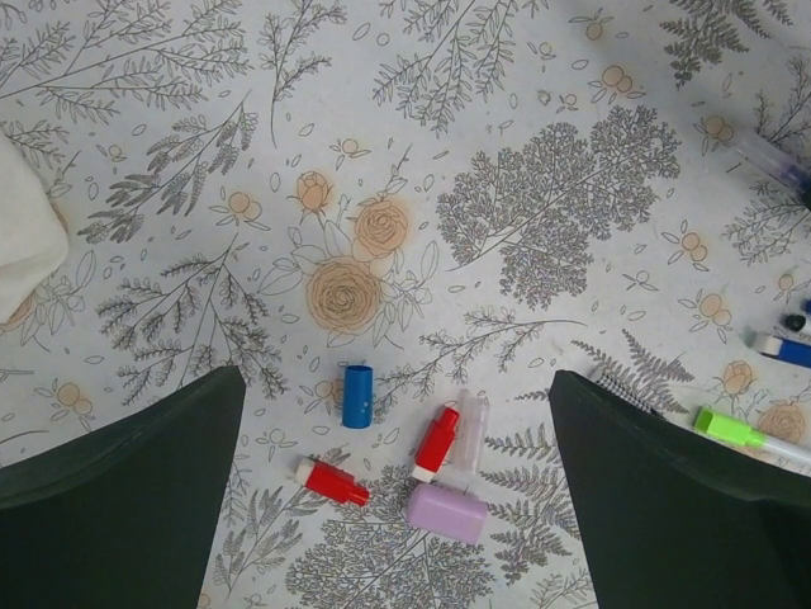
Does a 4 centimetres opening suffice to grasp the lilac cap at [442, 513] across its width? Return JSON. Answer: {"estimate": true}
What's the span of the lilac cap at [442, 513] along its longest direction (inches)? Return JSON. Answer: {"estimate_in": 1.6}
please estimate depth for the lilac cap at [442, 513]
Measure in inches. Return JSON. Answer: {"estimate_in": 11.2}
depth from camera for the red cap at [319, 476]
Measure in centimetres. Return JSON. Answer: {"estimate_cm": 28.8}
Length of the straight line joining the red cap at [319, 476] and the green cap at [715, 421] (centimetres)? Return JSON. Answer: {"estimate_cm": 21.3}
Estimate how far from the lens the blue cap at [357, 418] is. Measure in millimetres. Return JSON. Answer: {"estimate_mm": 282}
